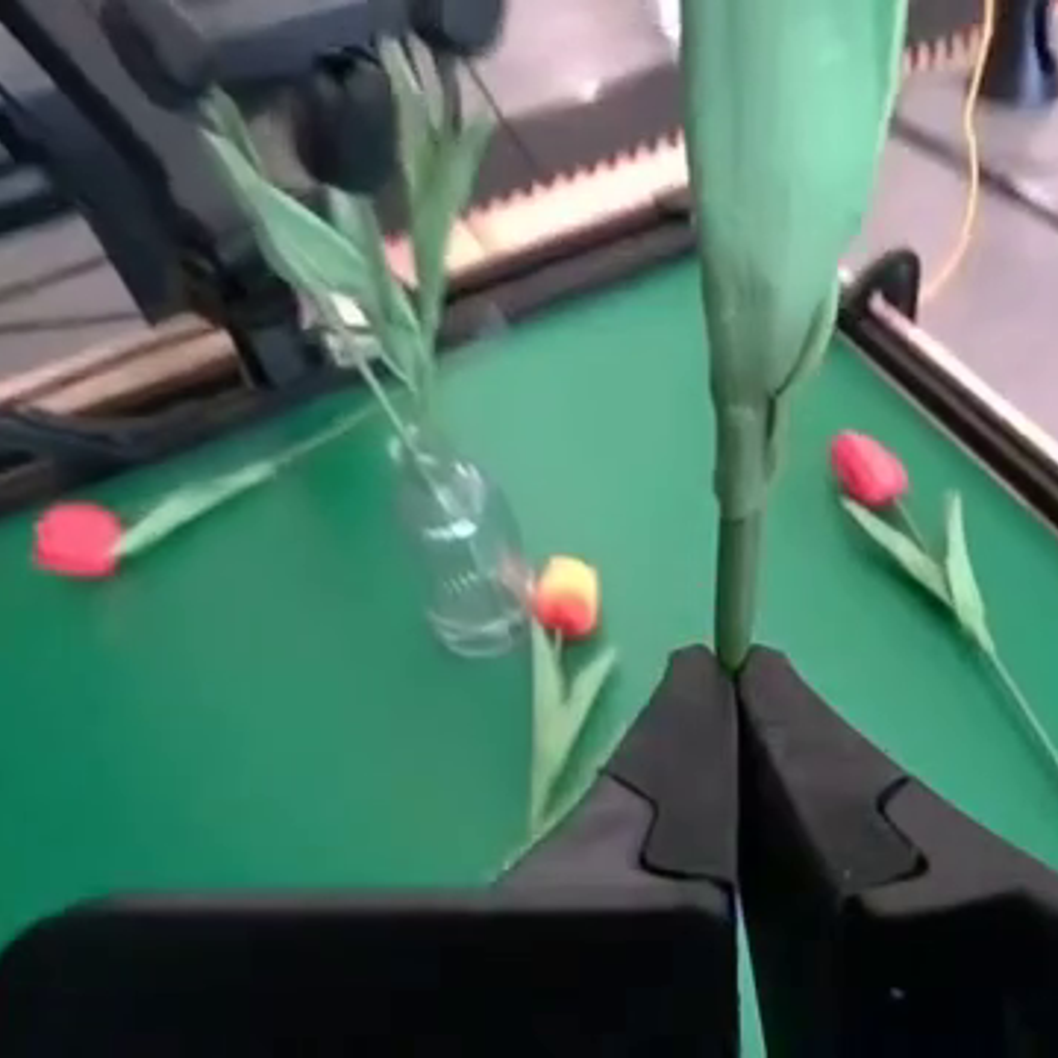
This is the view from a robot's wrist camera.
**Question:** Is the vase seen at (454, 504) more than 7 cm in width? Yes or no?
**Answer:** No.

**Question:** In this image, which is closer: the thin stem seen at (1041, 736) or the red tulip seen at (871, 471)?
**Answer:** thin stem

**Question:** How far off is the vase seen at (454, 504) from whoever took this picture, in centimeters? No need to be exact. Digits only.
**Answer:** 46

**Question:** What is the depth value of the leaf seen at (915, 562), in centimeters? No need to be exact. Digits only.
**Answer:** 52

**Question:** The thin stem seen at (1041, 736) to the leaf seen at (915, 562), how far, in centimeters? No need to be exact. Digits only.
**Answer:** 11

